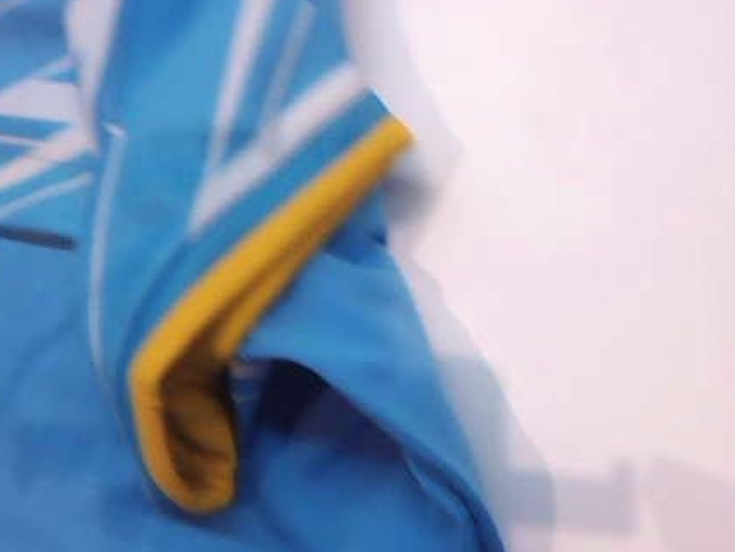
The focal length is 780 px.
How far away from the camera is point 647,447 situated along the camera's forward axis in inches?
9.04

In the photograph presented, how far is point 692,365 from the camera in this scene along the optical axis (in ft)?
0.756

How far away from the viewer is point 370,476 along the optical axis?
0.795 feet

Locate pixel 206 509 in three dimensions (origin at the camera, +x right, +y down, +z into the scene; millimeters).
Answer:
(-50, 72, 240)

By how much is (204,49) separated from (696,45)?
0.478 feet

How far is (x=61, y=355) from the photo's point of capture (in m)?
0.277

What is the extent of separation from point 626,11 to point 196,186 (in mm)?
142

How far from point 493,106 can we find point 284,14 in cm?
7.2

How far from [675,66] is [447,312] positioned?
10.0 cm

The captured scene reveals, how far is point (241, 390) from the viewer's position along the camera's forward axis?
235 millimetres

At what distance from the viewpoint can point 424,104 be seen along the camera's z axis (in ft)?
0.846

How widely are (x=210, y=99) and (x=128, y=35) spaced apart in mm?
47

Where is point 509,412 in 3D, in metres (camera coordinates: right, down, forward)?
(0.043, 0.042, 0.239)

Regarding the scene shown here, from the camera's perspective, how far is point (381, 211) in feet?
0.819

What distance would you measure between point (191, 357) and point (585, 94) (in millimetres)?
143

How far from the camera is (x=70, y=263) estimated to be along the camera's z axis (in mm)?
281

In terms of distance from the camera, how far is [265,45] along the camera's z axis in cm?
22.2

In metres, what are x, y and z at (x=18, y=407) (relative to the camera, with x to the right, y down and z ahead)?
(-0.125, 0.047, 0.279)
